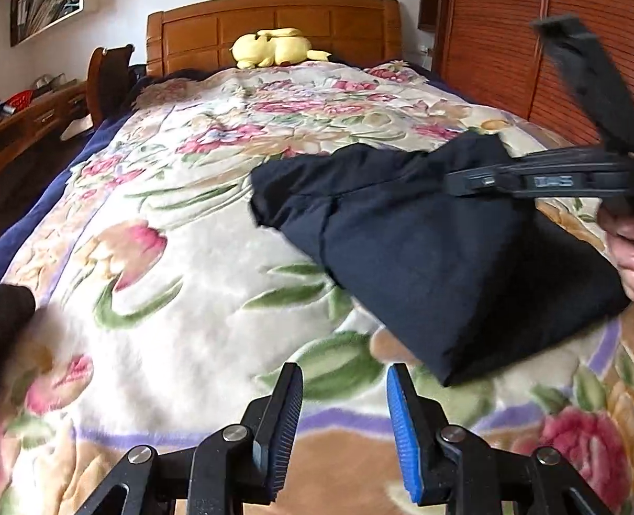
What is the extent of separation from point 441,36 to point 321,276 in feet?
5.304

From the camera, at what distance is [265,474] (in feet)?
0.207

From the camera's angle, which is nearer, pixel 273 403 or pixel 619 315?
pixel 273 403

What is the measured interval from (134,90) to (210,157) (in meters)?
1.065

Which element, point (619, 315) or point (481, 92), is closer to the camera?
point (619, 315)

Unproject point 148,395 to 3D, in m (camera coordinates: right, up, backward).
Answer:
(-0.133, -0.101, -0.208)

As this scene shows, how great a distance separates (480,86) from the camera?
1.127m

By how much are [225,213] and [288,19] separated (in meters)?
1.587

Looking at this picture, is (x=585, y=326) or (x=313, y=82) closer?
(x=585, y=326)

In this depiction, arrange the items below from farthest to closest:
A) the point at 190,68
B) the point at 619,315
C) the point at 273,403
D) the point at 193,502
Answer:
1. the point at 190,68
2. the point at 619,315
3. the point at 273,403
4. the point at 193,502

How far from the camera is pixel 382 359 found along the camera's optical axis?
0.780 ft

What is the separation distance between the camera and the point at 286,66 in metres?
1.339

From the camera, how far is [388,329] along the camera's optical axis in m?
0.253

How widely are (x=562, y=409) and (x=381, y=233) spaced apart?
210 mm

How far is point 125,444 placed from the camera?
0.169 meters

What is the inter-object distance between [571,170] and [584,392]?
0.189 meters

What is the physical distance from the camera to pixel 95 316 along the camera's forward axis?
275 mm

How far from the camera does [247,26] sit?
4.537 ft

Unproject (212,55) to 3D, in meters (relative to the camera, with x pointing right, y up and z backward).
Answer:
(-0.573, 1.095, -1.420)

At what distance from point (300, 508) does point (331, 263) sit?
0.199 meters

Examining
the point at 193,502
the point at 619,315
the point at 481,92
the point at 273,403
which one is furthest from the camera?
the point at 481,92

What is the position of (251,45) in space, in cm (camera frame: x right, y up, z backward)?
(-32.4, 100.3, -125.7)

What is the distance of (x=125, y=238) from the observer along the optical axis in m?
0.379
